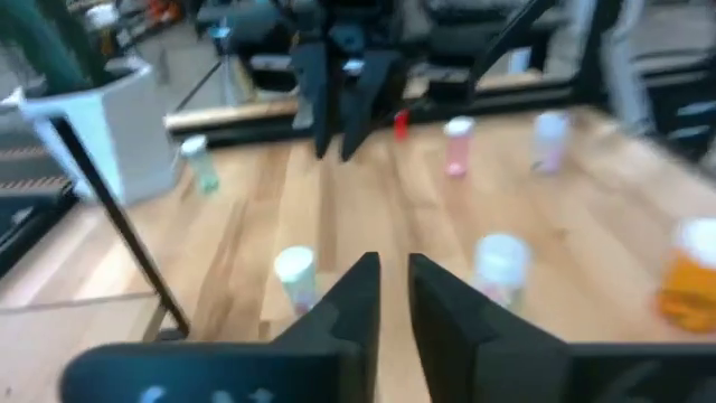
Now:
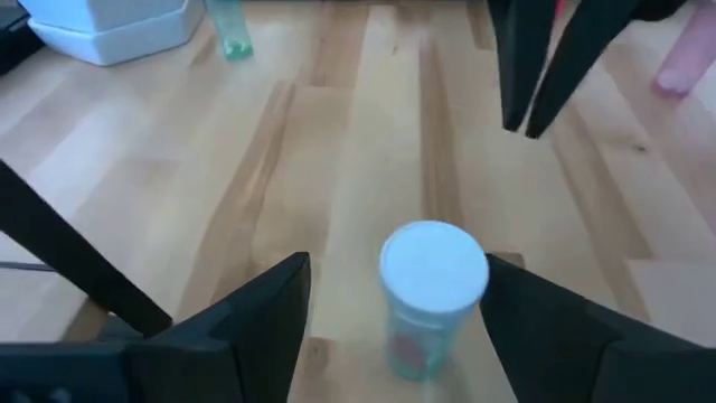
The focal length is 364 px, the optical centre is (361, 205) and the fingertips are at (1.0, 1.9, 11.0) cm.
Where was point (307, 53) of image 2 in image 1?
[253, 181]
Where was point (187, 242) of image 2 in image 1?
[191, 295]
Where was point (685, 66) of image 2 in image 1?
[461, 161]
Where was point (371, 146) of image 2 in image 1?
[291, 229]
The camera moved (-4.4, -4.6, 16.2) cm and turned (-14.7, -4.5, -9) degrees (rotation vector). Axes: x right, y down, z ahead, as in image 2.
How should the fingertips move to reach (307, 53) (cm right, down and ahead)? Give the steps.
Match in image 1: (253, 181)
Lens distortion: small, but the point shifts too little to triangulate reliably
Depth by eye ≈ 28.2 cm
Right of the camera = (x − centre x) × depth ÷ focal length = (307 − 361) × 28.2 ÷ 364 = -4.2 cm
Down from the camera = (y − centre y) × depth ÷ focal length = (53 − 205) × 28.2 ÷ 364 = -11.8 cm
Offset = (right, down, depth) − fingertips = (-4.2, -11.8, 28.2) − (1.0, 1.9, 11.0) = (-5.2, -13.7, 17.2) cm
Between the fingers? no
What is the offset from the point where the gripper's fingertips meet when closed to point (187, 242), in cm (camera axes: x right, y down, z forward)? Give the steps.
Match in image 1: (191, 295)
Lens distortion: small
Without the rotation = (191, 295) rotated by (14.7, 4.5, 9) degrees = (224, 175)
Parallax in y = 175 − 242 = -67 px
Pixels from centre = 175 − 205 = -30 px
Depth = (focal length × move down − pixels from centre × move ahead) ÷ parallax = (364 × (-4.6) − (-30) × 16.2) ÷ (-67) = (-1674.4 − (-486)) ÷ (-67) = -1188.4 ÷ (-67) = 17.7 cm
Right of the camera = (x − centre x) × depth ÷ focal length = (187 − 361) × 17.7 ÷ 364 = -8.5 cm
Down from the camera = (y − centre y) × depth ÷ focal length = (242 − 205) × 17.7 ÷ 364 = 1.8 cm
Offset = (right, down, depth) − fingertips = (-8.5, 1.8, 17.7) − (1.0, 1.9, 11.0) = (-9.5, -0.1, 6.7) cm
Between the fingers? no
